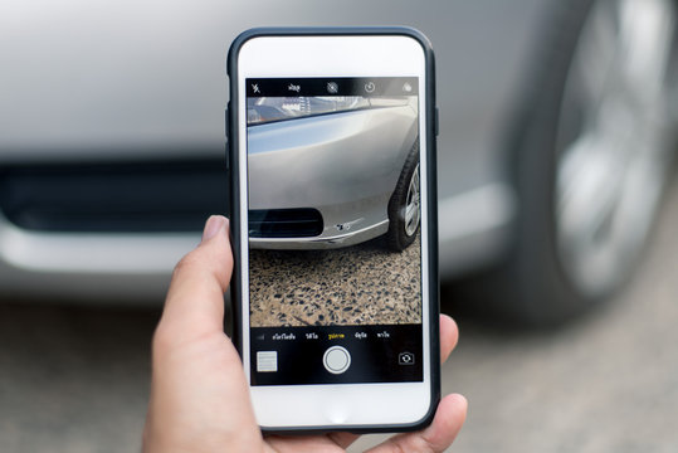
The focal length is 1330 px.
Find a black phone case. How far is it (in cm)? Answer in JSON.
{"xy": [430, 208], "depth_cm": 53.2}
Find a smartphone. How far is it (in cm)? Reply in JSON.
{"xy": [333, 228], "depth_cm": 53.6}
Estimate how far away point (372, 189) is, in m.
0.533
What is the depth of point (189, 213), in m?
0.650
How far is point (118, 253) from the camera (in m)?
0.645
